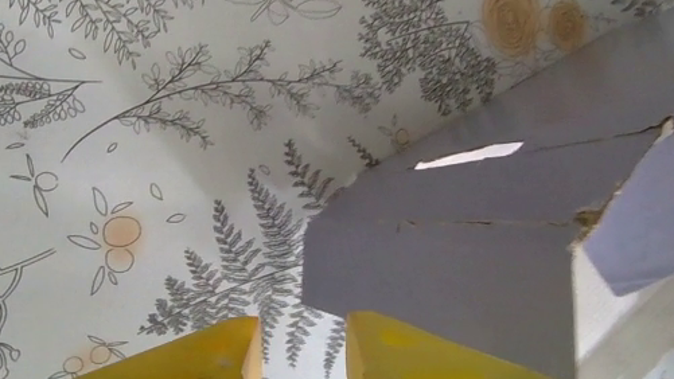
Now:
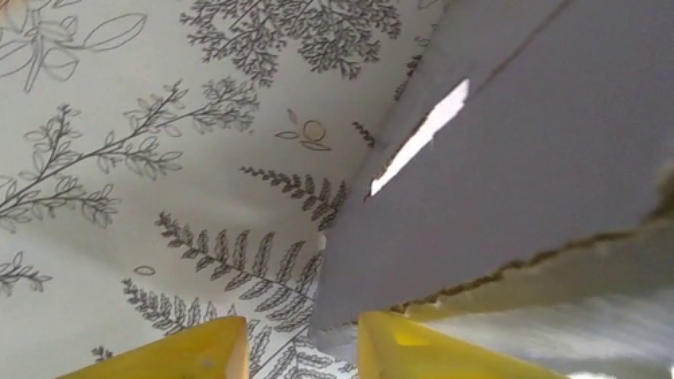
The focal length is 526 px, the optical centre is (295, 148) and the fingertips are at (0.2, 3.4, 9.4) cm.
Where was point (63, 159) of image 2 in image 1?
[252, 75]
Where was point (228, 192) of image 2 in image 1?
[333, 146]
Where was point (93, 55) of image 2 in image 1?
[298, 17]
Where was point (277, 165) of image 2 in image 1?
[370, 147]
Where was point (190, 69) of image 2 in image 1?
[350, 56]
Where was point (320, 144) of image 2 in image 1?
[401, 147]
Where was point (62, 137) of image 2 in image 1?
[257, 61]
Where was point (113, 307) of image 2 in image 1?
[237, 181]
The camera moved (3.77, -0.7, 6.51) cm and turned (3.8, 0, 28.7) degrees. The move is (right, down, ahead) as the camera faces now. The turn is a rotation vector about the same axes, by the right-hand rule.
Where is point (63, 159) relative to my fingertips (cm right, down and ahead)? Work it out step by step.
Same point in image 1: (252, 75)
Lens distortion: small
With the camera's turn undone = (252, 75) rotated by (-3.8, 0, -28.7) degrees = (231, 138)
Shift in x = 231 - 63 = 168 px
Pixels from centre = 231 - 295 = -64 px
Depth = (focal length · move right - pixels from centre · move ahead) / shift = (526 · 3.77 - (-64) · 6.51) / 168 = (1983.02 - (-416.64)) / 168 = 2399.66 / 168 = 14.3 cm
Right of the camera = (x - centre x) · depth / focal length = (63 - 295) · 14.3 / 526 = -6.3 cm
Down from the camera = (y - centre y) · depth / focal length = (159 - 148) · 14.3 / 526 = 0.3 cm
Offset = (right, down, depth) - fingertips = (-6.3, 0.3, 14.3) - (0.2, 3.4, 9.4) = (-6.5, -3.1, 4.9) cm
If I closed now, would that point be between the fingertips? no
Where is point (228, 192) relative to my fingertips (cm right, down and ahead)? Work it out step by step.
Same point in image 1: (333, 146)
Lens distortion: small
With the camera's turn undone = (333, 146) rotated by (-3.8, 0, -28.7) degrees = (336, 161)
Shift in x = 336 - 228 = 108 px
Pixels from centre = 336 - 295 = 41 px
Depth = (focal length · move right - pixels from centre · move ahead) / shift = (526 · 3.77 - 41 · 6.51) / 108 = (1983.02 - 266.91) / 108 = 1716.11 / 108 = 15.9 cm
Right of the camera = (x - centre x) · depth / focal length = (228 - 295) · 15.9 / 526 = -2.0 cm
Down from the camera = (y - centre y) · depth / focal length = (192 - 148) · 15.9 / 526 = 1.3 cm
Offset = (right, down, depth) - fingertips = (-2.0, 1.3, 15.9) - (0.2, 3.4, 9.4) = (-2.2, -2.1, 6.5) cm
If I closed now, would that point be between the fingertips? no
